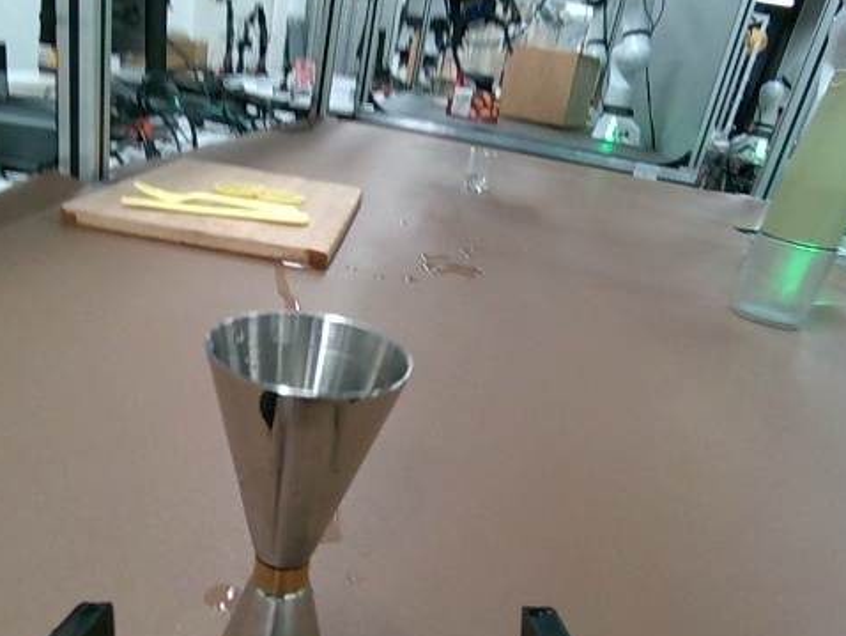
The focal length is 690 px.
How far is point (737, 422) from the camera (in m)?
0.446
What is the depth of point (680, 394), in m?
0.475
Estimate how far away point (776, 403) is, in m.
0.491
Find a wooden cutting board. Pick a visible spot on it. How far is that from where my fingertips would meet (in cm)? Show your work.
Where the fingertips would meet: pixel (320, 618), depth ~ 16.4 cm
Wooden cutting board: pixel (331, 204), depth ~ 76.3 cm
Ahead = object depth - fingertip depth = 76.3 - 16.4 = 59.9 cm
Right of the fingertips ~ -2.5 cm
Down from the fingertips ~ -23.4 cm
Distance = sqrt(ahead**2 + right**2 + down**2) = sqrt(59.9**2 + (-2.5)**2 + (-23.4)**2) = 64.4 cm
